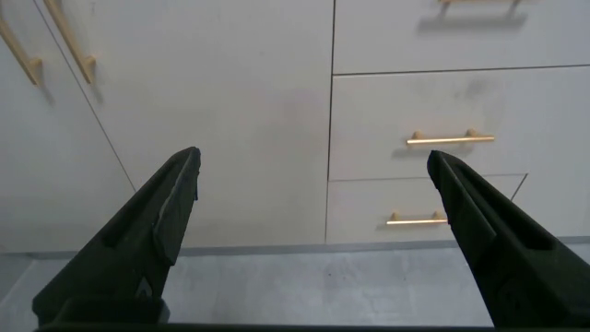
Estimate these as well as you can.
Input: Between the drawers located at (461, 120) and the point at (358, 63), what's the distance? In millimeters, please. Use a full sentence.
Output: The estimated distance from the point at (358, 63) to the drawers located at (461, 120) is 190 mm.
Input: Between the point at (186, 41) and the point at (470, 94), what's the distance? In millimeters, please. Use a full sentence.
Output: The estimated distance from the point at (470, 94) to the point at (186, 41) is 394 mm.
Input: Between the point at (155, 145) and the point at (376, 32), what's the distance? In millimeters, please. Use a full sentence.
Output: The estimated distance from the point at (376, 32) to the point at (155, 145) is 366 mm.
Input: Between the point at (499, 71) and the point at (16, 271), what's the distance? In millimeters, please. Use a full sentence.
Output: The estimated distance from the point at (16, 271) to the point at (499, 71) is 1125 mm.
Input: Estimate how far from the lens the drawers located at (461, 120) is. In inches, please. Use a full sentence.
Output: The camera is separated from the drawers located at (461, 120) by 17.8 in.
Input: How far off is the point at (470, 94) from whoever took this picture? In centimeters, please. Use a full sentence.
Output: Along the camera's viewing axis, the point at (470, 94) is 42.7 cm out.
